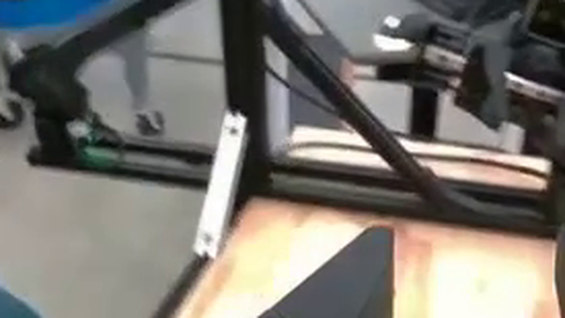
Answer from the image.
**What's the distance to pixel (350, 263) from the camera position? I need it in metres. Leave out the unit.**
0.090

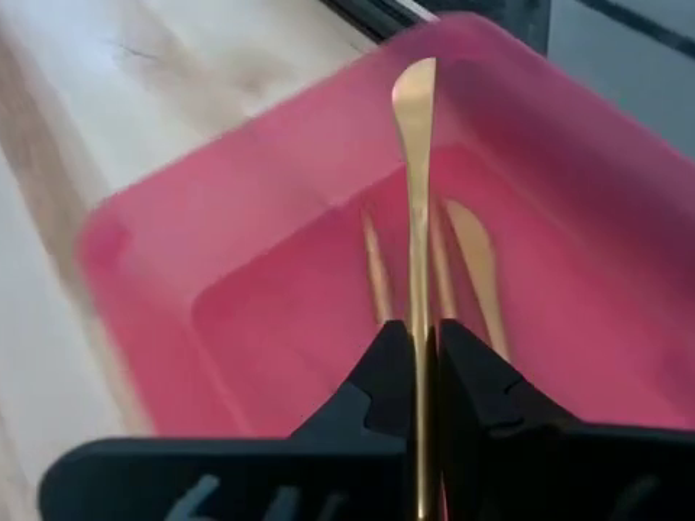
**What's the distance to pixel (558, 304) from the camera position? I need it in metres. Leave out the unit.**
0.198

